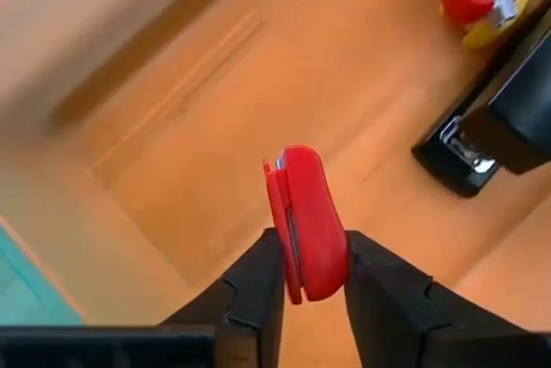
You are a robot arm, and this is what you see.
### On the image's horizontal axis, does the black stapler fall left or right of the small red staple remover?
Right

### Is the small red staple remover less than 30 mm wide from edge to edge? (yes/no)
Yes

### In the picture, does the path from the small red staple remover to the black stapler go down or up?
Up

